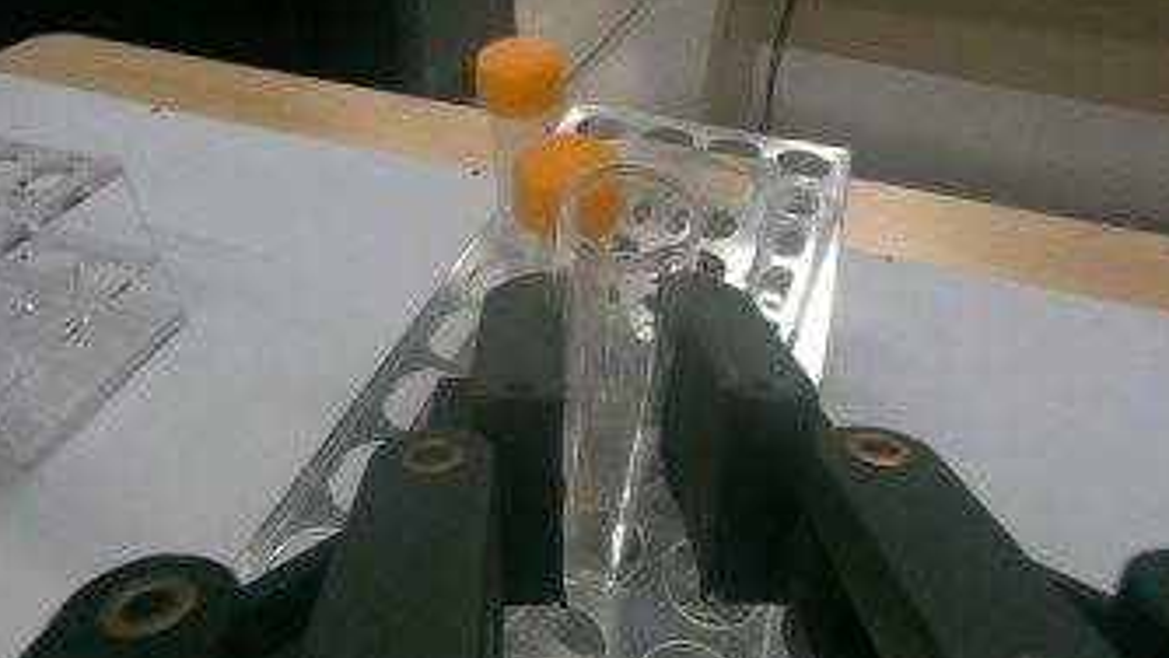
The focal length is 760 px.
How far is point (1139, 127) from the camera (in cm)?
195.5
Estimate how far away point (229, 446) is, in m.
0.26
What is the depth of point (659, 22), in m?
2.41
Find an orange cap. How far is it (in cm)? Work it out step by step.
Position in the image: (516, 64)
Edge pixels: (477, 77), (561, 77)
Size in pixels = 561 − 477 = 84 px
Actual size ≈ 2.0 cm
Depth = focal length × actual size ÷ size in pixels = 760 × 2.0 ÷ 84 = 18.1 cm
